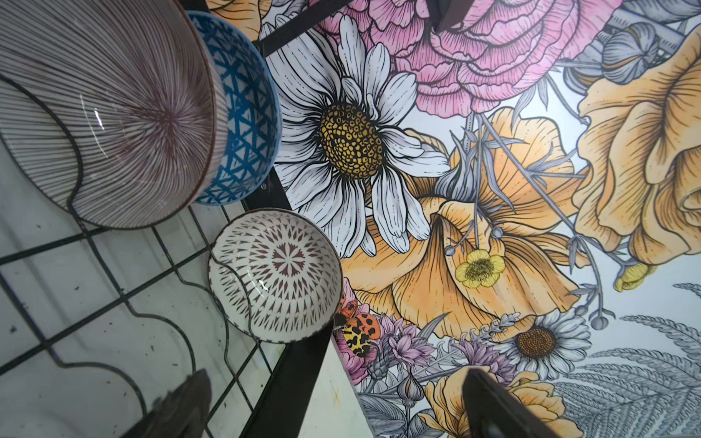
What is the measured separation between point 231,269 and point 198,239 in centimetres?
3.6

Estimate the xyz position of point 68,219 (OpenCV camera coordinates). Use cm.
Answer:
(-15.5, 0.0, 13.4)

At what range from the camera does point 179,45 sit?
0.132 m

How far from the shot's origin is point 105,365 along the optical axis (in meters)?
0.126

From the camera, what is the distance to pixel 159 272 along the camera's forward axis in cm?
17.1

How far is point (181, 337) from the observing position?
6.76 inches

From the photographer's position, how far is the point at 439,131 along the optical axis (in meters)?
0.347

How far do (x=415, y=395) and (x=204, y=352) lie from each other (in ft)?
1.366

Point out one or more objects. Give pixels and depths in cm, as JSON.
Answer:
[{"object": "white petal-marked bowl", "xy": [275, 271], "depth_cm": 25.2}, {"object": "blue-triangle bowl", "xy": [248, 112], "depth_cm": 22.2}, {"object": "pink-striped bowl", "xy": [104, 112], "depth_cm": 15.3}]

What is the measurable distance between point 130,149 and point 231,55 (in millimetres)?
93

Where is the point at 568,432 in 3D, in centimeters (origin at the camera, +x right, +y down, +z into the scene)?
(36.4, 33.3, 42.7)

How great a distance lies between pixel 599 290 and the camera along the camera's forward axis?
36.7cm

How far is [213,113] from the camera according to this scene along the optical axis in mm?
117

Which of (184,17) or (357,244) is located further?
(357,244)

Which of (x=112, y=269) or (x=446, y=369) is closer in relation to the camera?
(x=112, y=269)

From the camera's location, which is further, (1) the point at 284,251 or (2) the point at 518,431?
(1) the point at 284,251

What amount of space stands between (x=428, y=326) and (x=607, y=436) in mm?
333

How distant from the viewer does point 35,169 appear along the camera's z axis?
0.125m
